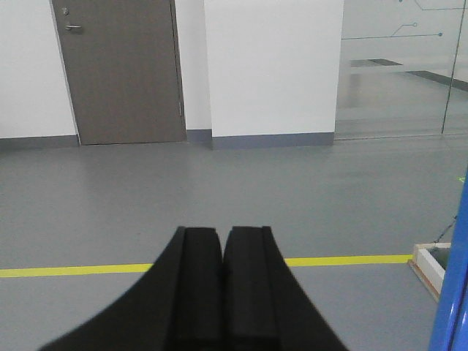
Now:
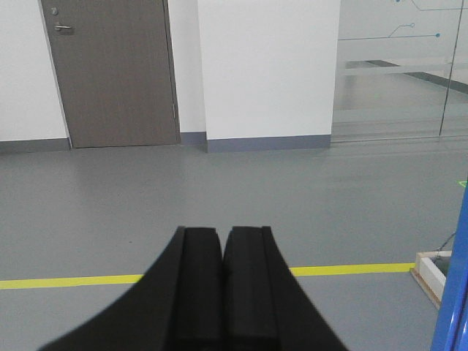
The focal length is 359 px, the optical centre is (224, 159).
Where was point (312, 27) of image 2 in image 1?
[316, 26]
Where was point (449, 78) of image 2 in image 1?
[451, 77]
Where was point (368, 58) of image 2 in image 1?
[371, 57]
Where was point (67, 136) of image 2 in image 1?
[76, 133]
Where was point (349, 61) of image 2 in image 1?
[352, 60]
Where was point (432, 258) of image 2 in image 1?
[429, 249]
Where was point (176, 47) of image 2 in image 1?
[183, 46]
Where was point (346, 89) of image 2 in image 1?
[350, 88]
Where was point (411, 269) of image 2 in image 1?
[409, 260]
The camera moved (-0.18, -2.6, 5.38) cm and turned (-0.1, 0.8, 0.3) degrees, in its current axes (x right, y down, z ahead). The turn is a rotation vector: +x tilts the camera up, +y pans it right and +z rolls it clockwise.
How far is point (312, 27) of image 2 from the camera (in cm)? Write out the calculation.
Same point in image 1: (316, 26)
Lens distortion: small
With the camera's turn undone = (316, 26) rotated by (0.1, -0.8, -0.3) degrees = (310, 25)
Shift in x = 310 − 312 = -2 px, too small to triangulate
Estimated depth ≈ 241.7 cm
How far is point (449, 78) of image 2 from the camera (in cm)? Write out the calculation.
Same point in image 1: (451, 77)
Lens distortion: small
With the camera's turn undone = (451, 77) rotated by (0.1, -0.8, -0.3) degrees = (444, 76)
Shift in x = 444 − 449 = -5 px, too small to triangulate
Estimated depth ≈ 264.7 cm
